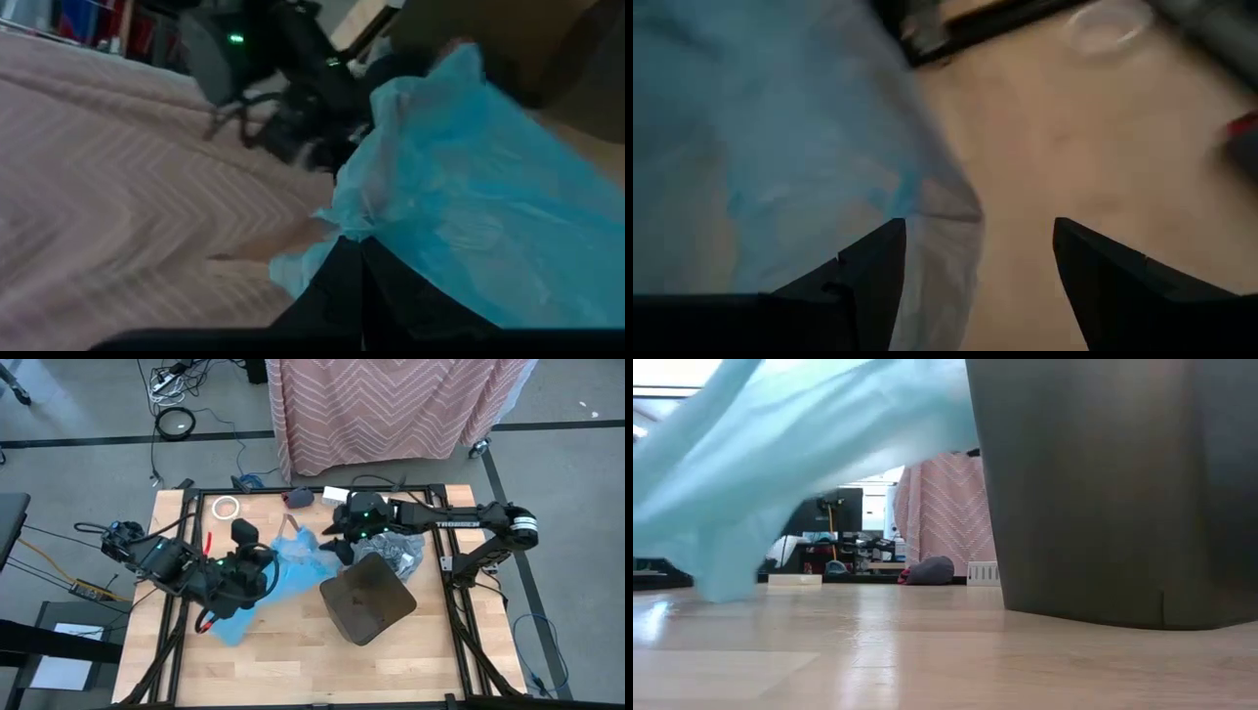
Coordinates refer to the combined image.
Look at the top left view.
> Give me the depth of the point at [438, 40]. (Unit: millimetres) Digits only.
357
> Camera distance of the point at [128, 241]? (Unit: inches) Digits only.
41.5
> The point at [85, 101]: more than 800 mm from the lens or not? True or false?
True
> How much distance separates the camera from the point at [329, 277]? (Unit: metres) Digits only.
0.074
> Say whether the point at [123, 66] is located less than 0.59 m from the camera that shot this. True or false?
False
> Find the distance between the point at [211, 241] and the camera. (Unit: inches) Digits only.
47.3
